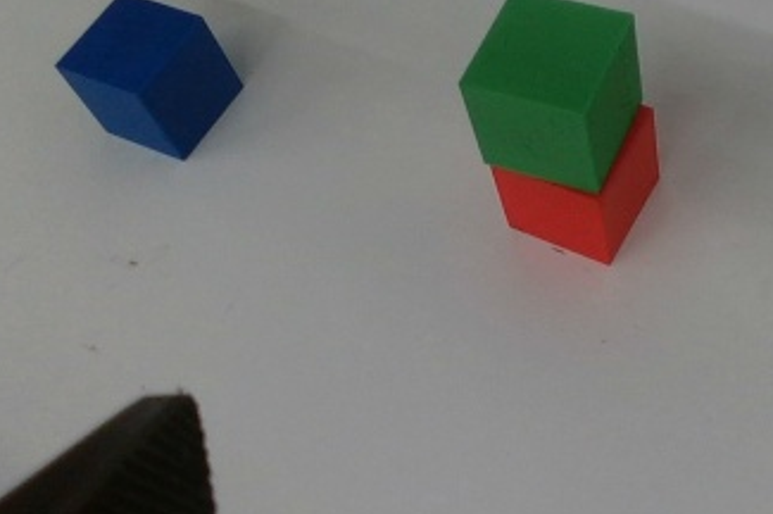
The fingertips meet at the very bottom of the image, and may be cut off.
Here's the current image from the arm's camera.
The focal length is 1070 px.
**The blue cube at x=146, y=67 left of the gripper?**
Yes.

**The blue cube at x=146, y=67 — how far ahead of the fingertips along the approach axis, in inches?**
14

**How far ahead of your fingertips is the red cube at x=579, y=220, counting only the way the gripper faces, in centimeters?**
30

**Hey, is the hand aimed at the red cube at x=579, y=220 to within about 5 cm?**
No.

